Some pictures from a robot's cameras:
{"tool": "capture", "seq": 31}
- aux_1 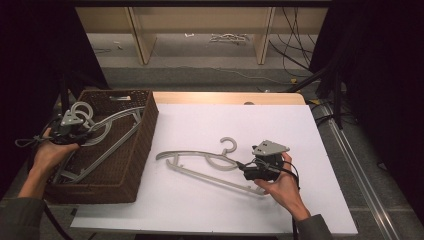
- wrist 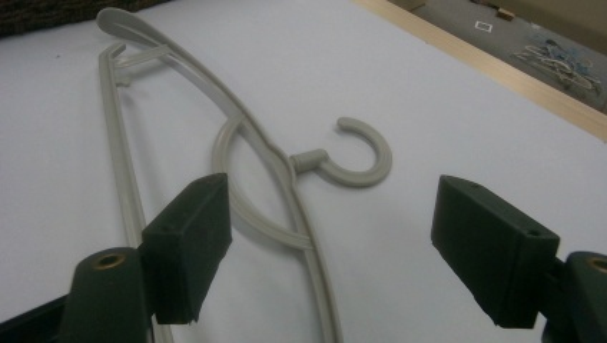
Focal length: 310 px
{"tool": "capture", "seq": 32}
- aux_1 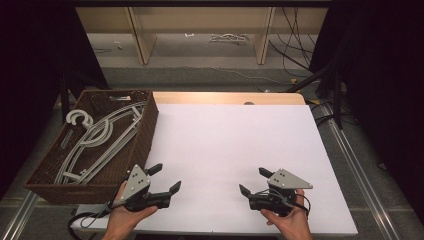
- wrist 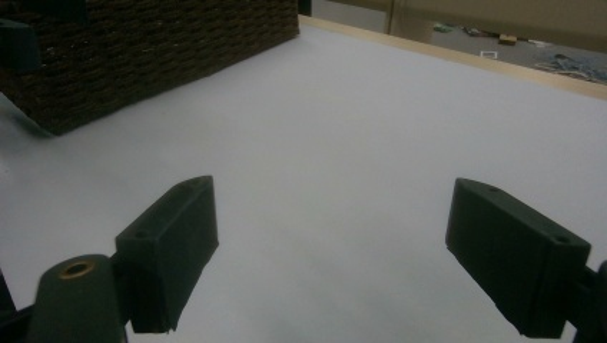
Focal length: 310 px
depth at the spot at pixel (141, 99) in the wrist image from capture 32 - 37.3 cm
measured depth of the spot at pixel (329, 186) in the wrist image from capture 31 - 22.0 cm
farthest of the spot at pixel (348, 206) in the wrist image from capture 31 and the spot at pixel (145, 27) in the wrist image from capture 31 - the spot at pixel (145, 27) in the wrist image from capture 31
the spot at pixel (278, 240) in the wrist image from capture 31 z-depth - 18.3 cm
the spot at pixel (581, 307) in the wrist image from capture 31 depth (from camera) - 5.6 cm
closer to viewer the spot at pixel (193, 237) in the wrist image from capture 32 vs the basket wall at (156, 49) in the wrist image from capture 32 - the spot at pixel (193, 237) in the wrist image from capture 32
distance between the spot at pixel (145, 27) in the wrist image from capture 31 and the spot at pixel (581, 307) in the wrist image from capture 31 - 33.4 cm
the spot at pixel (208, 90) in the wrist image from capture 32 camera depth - 38.7 cm
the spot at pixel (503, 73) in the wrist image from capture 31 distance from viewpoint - 37.9 cm
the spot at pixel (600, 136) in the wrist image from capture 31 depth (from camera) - 32.3 cm
